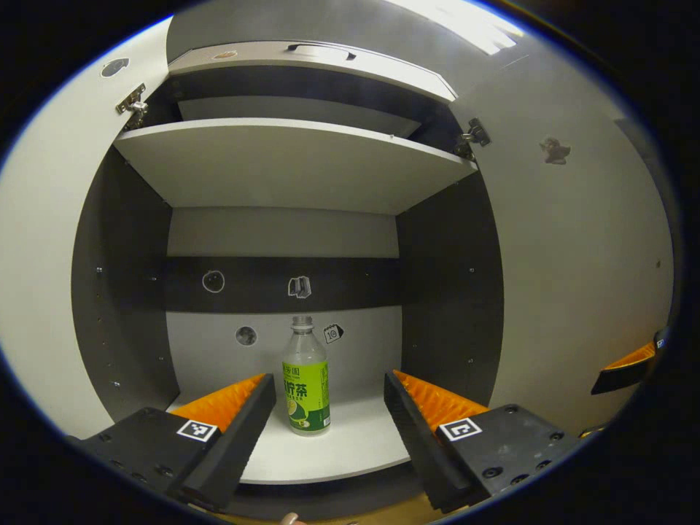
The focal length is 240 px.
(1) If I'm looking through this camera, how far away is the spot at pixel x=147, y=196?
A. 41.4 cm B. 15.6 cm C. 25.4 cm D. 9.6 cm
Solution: C
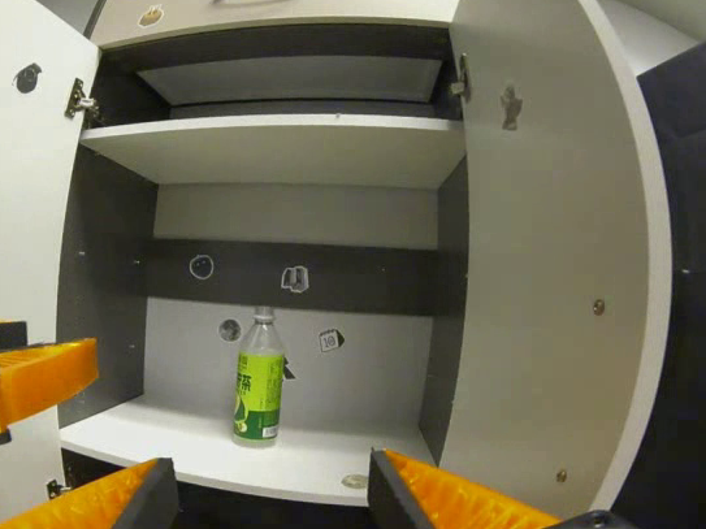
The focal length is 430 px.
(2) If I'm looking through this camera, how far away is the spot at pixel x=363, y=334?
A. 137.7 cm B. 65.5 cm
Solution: B
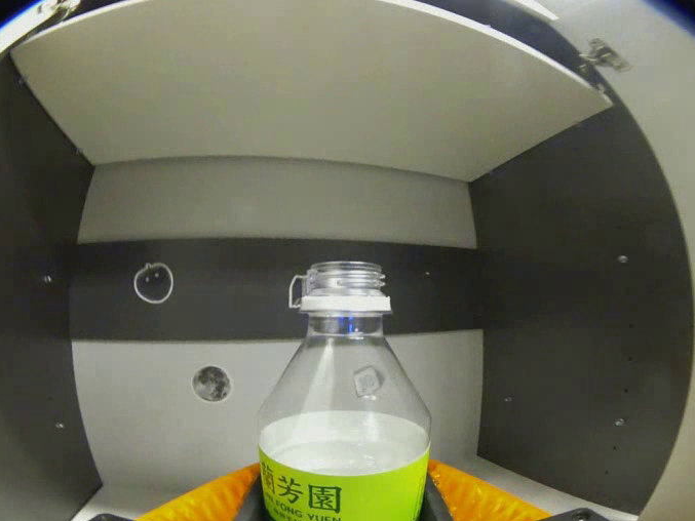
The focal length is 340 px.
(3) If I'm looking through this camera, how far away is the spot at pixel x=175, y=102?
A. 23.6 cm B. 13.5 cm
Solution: A
